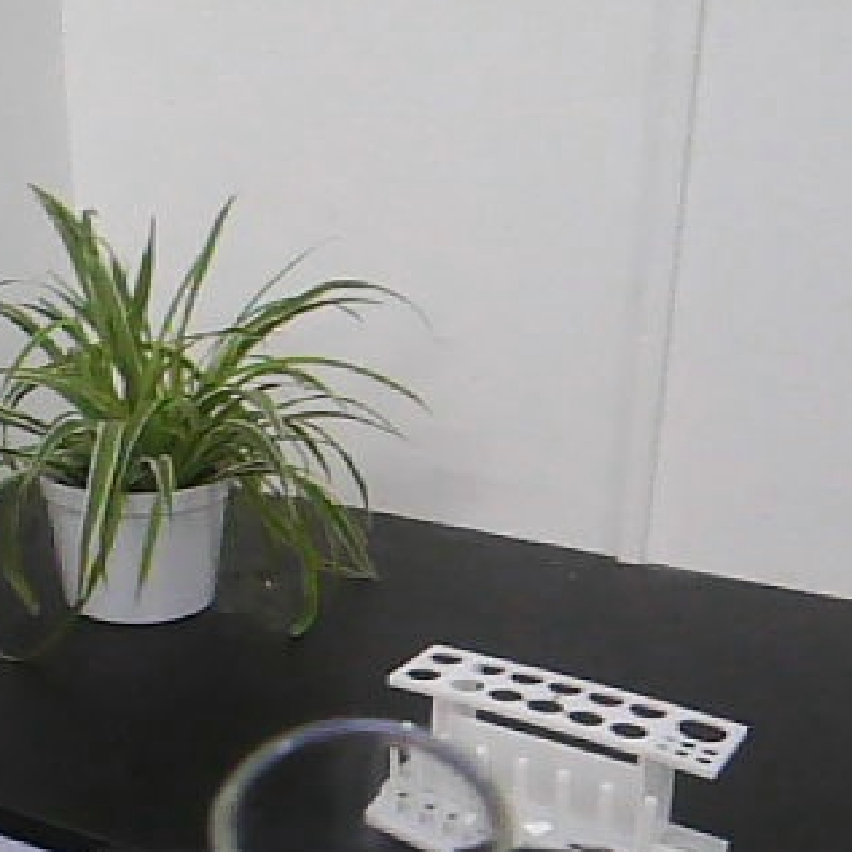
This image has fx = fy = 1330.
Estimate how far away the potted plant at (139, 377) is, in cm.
116.7
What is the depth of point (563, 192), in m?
1.317
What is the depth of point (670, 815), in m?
0.904
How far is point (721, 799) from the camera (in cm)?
92.5
